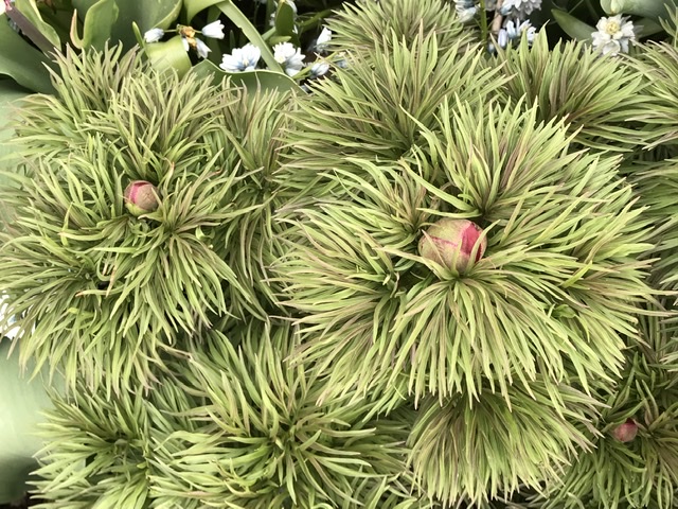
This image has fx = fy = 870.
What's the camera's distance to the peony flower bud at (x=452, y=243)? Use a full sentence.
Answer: Measured from the camera, the peony flower bud at (x=452, y=243) is 0.318 meters away.
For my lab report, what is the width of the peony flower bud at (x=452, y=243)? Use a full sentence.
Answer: The peony flower bud at (x=452, y=243) has a width of 0.025 meters.
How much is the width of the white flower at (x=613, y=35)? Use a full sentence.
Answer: Width-wise, the white flower at (x=613, y=35) comes in at 0.020 meters.
